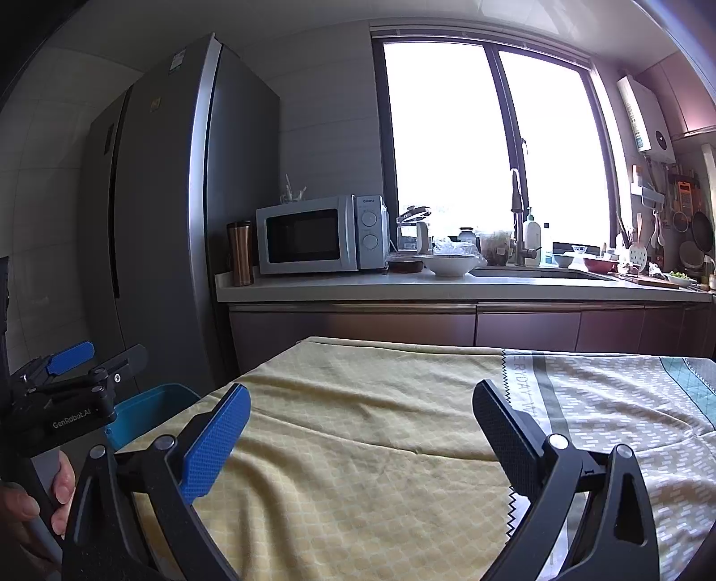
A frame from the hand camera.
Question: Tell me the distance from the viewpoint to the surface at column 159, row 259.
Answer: 694 mm.

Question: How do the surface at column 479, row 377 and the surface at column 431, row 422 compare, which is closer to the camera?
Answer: The surface at column 431, row 422.

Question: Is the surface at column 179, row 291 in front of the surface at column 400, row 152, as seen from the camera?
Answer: Yep.

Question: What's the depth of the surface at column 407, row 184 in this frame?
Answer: 1259 mm.

